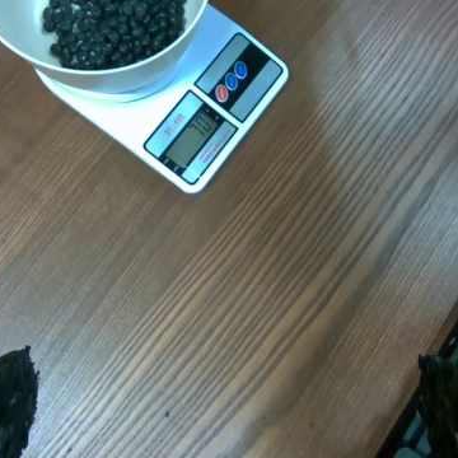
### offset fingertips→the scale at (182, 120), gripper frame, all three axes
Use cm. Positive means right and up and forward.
[-4.7, +0.1, +29.1]

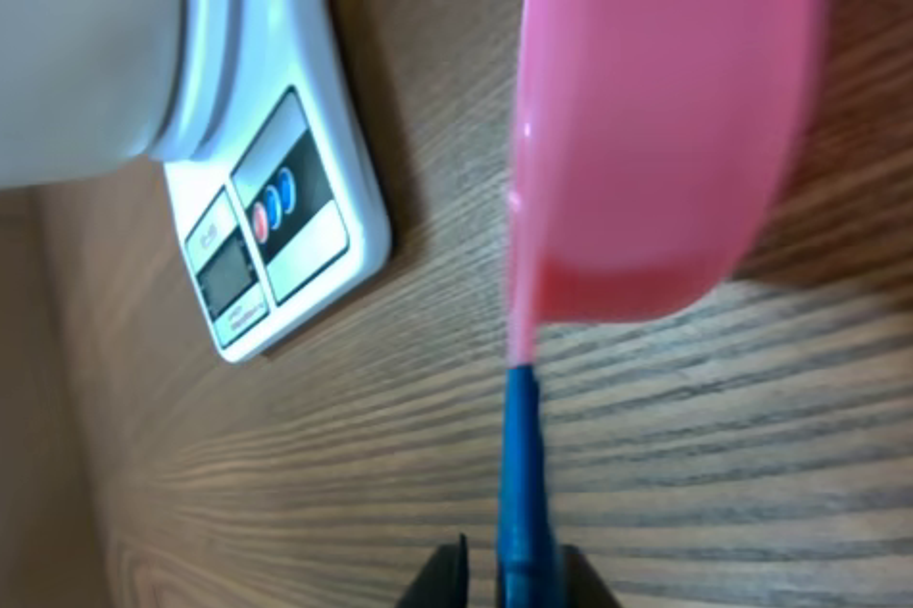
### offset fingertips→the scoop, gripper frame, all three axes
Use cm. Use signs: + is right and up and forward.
[+2.3, +6.8, +3.0]

